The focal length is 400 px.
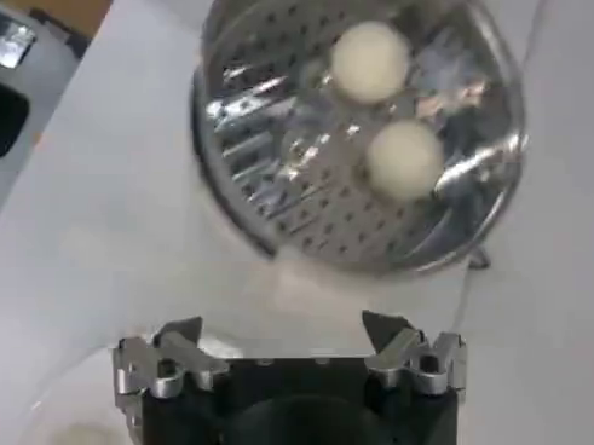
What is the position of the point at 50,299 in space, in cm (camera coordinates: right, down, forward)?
(-27.4, 8.5, 41.4)

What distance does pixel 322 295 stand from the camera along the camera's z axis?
308mm

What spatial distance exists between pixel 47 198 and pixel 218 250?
0.671ft

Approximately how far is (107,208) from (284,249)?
0.852ft

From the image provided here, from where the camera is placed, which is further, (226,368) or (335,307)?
(335,307)

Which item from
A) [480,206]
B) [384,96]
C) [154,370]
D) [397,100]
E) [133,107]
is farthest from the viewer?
[133,107]

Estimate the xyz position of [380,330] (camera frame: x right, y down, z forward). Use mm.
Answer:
(35, 45, 168)

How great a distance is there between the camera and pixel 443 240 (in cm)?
34.6

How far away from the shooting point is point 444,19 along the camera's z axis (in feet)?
1.31

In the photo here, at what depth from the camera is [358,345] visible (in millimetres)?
520

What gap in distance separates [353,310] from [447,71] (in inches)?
10.90

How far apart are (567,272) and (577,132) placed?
0.23m

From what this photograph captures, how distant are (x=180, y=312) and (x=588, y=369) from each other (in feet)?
1.98

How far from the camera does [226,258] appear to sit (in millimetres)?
482

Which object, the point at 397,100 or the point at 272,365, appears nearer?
the point at 272,365

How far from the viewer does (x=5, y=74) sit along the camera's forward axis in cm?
87.9

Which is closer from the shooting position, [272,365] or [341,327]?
[272,365]

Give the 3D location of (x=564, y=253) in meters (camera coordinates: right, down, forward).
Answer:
(0.406, 0.048, 0.629)

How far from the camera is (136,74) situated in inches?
18.90

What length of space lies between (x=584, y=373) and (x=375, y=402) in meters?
0.65

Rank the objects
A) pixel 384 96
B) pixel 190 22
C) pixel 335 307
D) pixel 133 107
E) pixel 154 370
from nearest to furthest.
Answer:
pixel 154 370 → pixel 335 307 → pixel 384 96 → pixel 133 107 → pixel 190 22

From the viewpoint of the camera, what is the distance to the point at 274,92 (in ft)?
1.22

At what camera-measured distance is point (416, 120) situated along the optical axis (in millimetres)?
420
